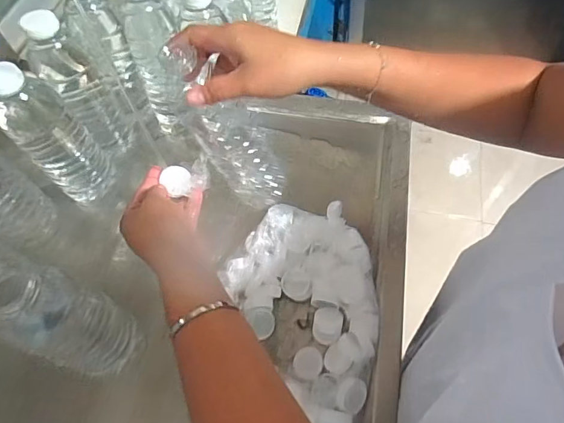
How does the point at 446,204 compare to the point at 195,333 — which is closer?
the point at 195,333

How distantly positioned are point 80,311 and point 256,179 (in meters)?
0.203

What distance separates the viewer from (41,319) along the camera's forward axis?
13.70 inches

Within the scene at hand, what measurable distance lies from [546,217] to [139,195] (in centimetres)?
35.2

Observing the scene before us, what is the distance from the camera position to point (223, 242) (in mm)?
543

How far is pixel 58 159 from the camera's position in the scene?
19.51 inches

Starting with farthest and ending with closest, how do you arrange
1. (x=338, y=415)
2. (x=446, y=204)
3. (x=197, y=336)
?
(x=446, y=204)
(x=338, y=415)
(x=197, y=336)

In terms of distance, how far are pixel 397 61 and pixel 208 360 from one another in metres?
0.280

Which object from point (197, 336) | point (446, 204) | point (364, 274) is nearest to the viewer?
point (197, 336)

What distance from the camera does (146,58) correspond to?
1.733 feet

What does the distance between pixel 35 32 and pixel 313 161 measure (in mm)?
337

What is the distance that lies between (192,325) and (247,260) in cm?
16.1

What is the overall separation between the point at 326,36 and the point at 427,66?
4.098 ft

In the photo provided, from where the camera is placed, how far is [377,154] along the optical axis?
1.896ft

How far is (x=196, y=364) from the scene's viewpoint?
0.329 m

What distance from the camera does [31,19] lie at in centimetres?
42.9

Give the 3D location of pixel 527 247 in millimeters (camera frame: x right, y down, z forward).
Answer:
(163, 24, 272)

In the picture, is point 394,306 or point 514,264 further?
point 394,306

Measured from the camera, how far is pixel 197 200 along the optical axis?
45.8 centimetres

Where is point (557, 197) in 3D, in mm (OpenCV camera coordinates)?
(184, -9, 269)

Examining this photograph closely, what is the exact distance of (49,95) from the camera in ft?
1.435

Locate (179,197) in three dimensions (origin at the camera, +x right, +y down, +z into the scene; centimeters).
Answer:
(-10.2, -1.7, 46.4)

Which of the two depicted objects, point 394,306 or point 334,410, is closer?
point 334,410
